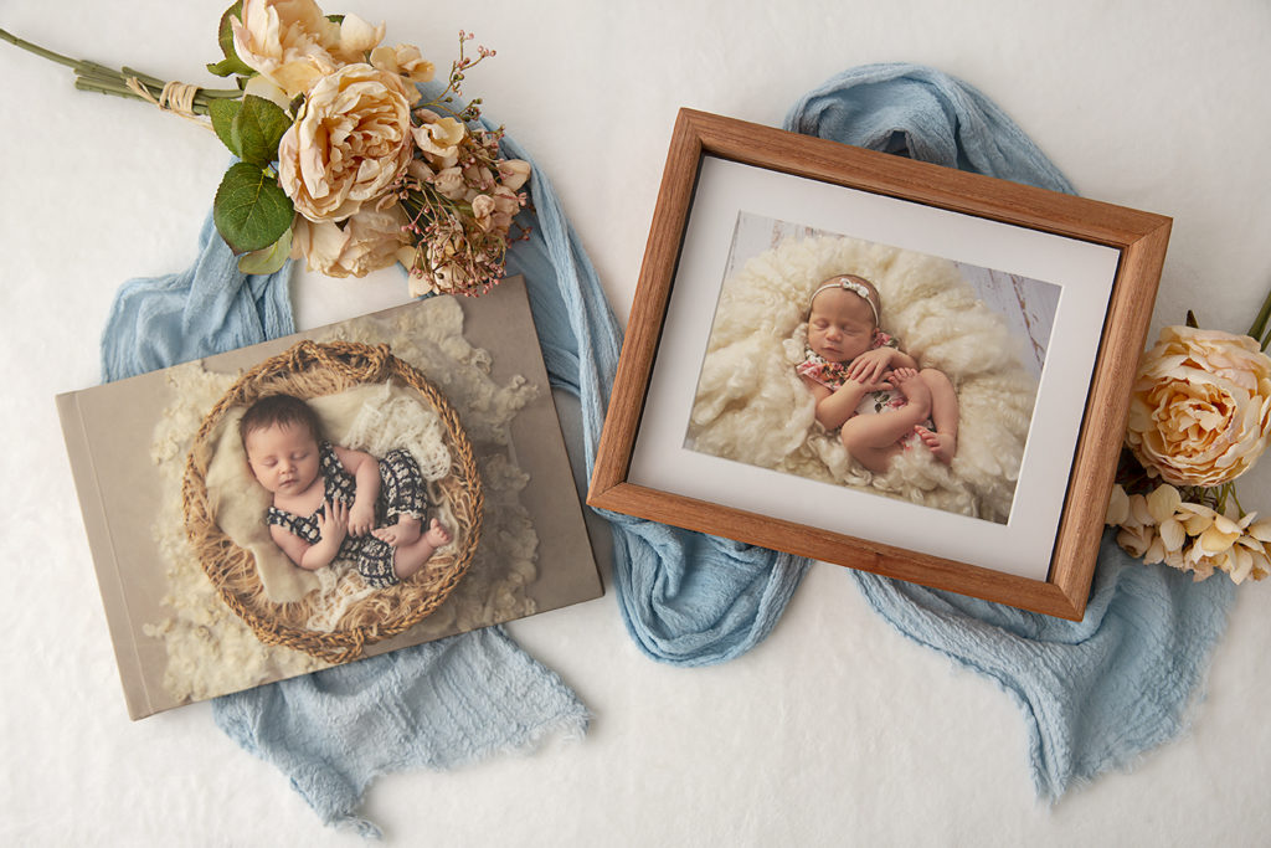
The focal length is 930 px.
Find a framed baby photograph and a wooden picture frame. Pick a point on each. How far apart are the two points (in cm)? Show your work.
Framed baby photograph: at (878, 364), depth ≈ 52.2 cm
Wooden picture frame: at (948, 211), depth ≈ 53.3 cm
Offset across the image ≈ 9.9 cm
Depth offset = 53.3 - 52.2 = 1.1 cm
Distance = sqrt(offset across the image^2 + depth offset^2) = sqrt(9.9^2 + 1.1^2) = 10.0 cm
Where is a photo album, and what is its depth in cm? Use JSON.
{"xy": [328, 498], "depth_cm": 56.1}
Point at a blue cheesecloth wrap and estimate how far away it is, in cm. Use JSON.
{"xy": [675, 569], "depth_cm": 58.7}
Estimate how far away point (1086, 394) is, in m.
0.53
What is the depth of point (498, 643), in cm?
59.3
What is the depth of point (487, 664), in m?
0.59
